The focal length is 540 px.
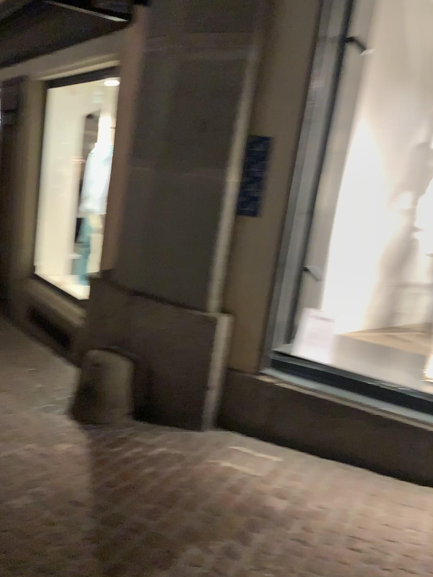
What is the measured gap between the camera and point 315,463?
2.99m

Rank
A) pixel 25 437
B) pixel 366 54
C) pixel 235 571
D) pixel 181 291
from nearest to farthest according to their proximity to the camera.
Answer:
pixel 235 571 < pixel 25 437 < pixel 181 291 < pixel 366 54

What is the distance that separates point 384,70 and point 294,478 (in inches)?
121

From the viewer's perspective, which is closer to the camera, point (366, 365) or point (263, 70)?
point (263, 70)

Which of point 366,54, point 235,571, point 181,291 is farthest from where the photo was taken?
point 366,54

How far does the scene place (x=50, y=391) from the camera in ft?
11.9

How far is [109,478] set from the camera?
2590mm

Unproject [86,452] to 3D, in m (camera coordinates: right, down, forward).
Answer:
(-0.68, 0.86, 2.84)

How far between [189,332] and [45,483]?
1226mm

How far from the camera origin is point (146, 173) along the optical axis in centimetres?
329

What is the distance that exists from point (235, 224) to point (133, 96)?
3.33 ft

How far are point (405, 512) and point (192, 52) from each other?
2684mm

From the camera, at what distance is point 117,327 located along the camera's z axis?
11.6ft

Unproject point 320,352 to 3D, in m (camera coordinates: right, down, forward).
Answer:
(0.67, 0.41, 3.51)

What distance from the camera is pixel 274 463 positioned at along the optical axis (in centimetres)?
291

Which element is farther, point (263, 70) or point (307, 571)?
point (263, 70)

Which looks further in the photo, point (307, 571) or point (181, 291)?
point (181, 291)

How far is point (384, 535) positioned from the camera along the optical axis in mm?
2352

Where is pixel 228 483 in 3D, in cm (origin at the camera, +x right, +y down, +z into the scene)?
(6, 95, 265)

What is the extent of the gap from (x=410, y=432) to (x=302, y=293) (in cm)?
172

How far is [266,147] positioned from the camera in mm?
3084

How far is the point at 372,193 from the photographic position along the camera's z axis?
456cm

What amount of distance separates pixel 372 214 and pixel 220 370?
215 centimetres
